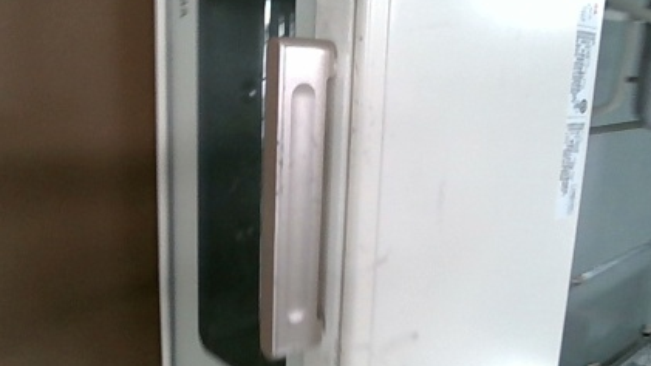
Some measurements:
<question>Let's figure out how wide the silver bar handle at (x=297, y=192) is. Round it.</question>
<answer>Approximately 1 in</answer>
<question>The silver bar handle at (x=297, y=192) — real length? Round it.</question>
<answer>Approximately 5 in</answer>
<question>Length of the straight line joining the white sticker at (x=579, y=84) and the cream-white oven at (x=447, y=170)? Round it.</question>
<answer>Approximately 5 in</answer>
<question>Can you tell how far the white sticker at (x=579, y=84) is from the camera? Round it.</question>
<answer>Approximately 14 in</answer>
